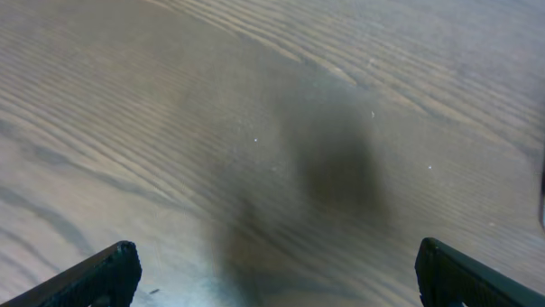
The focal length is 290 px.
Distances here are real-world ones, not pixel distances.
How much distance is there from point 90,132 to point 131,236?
102 millimetres

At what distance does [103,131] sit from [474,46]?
0.395 m

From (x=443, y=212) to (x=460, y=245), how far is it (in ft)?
0.089

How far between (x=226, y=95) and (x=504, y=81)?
29.1cm

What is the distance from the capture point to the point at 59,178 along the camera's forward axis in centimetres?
23.6

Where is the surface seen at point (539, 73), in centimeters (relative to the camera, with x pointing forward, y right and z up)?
(31.4, 28.8, 8.6)

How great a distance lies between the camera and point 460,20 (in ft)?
1.123

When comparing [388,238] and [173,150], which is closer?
[388,238]

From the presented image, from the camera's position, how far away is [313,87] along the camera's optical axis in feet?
0.948

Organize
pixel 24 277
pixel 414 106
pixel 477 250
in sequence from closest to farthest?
pixel 24 277 < pixel 477 250 < pixel 414 106

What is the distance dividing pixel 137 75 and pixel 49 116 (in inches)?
3.34

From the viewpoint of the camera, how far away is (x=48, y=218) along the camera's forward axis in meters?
0.223

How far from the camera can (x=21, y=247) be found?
0.213 metres

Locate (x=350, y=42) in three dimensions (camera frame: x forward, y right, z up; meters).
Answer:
(0.316, 0.085, 0.120)

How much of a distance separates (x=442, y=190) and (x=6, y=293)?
0.339 metres

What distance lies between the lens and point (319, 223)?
9.19 inches

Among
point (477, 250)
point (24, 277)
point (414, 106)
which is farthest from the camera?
point (414, 106)

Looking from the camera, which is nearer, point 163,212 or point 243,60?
point 163,212

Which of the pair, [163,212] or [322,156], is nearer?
[163,212]

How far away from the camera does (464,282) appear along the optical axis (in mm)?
73

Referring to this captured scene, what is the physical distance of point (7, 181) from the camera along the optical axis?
0.232 meters

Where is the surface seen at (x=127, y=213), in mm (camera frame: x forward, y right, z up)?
(228, -113, -47)

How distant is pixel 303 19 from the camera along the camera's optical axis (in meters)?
0.328
